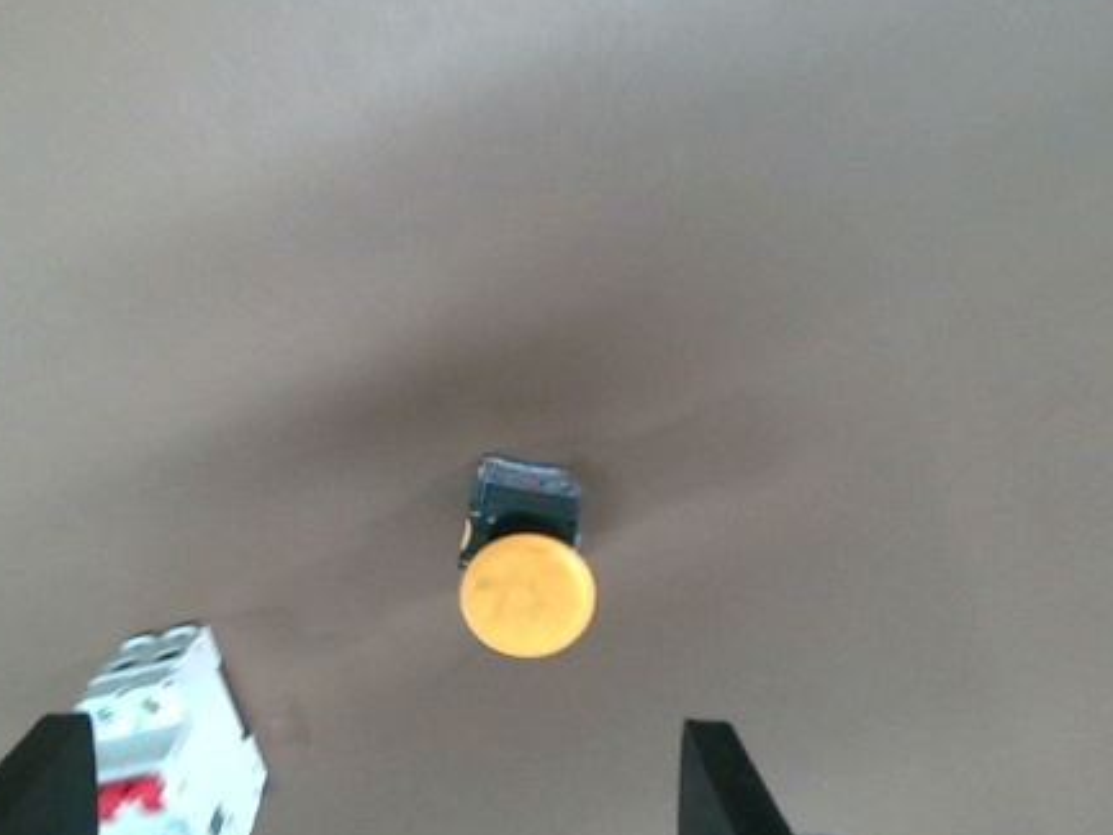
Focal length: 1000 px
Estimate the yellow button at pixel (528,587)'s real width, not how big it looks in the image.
~3.9cm

